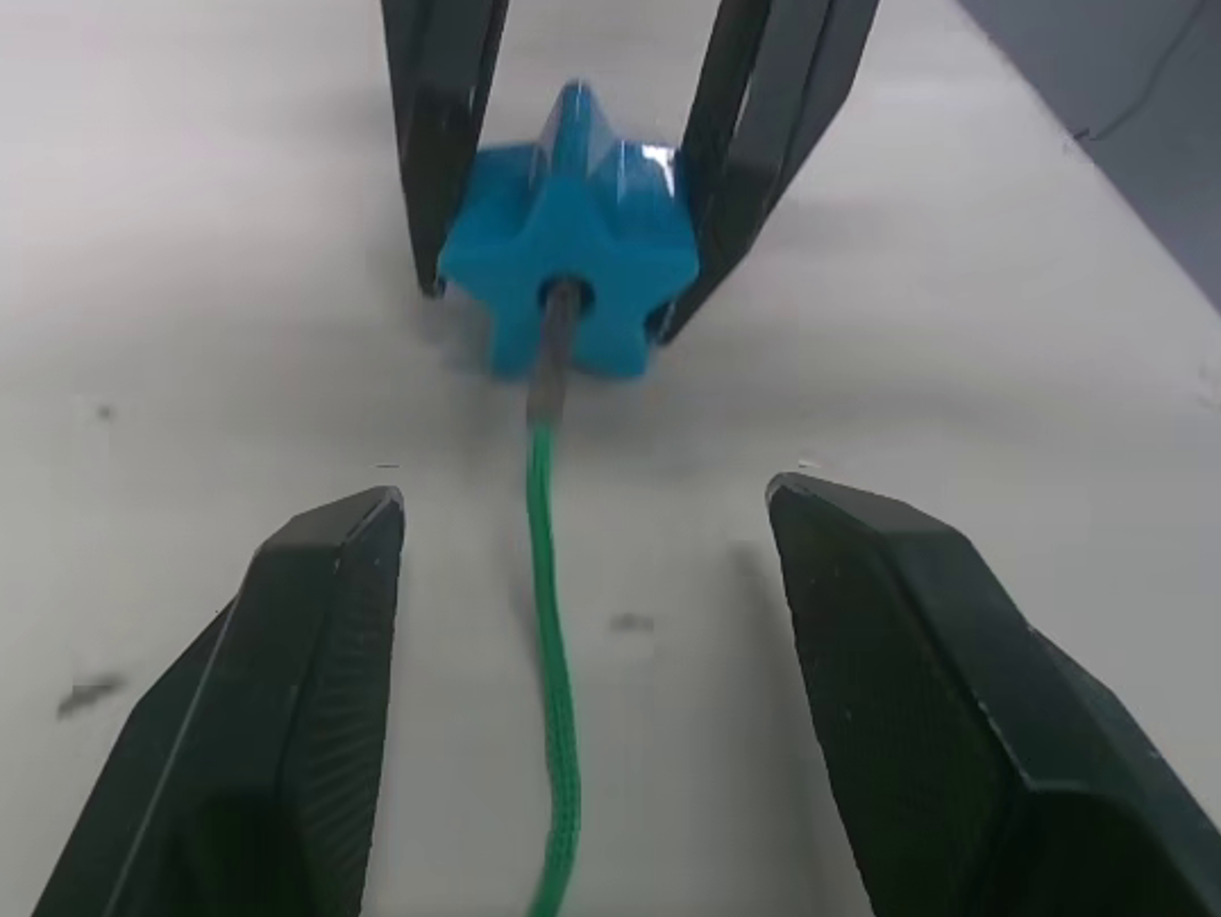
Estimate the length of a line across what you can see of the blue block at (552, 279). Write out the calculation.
Actual size ≈ 3.6 cm
Edge pixels: (502, 373), (627, 141)
Size in pixels = √((627 - 502)² + (373 - 141)²) = 264 px
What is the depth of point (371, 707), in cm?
7.9
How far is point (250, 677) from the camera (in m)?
0.064
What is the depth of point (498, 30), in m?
0.113
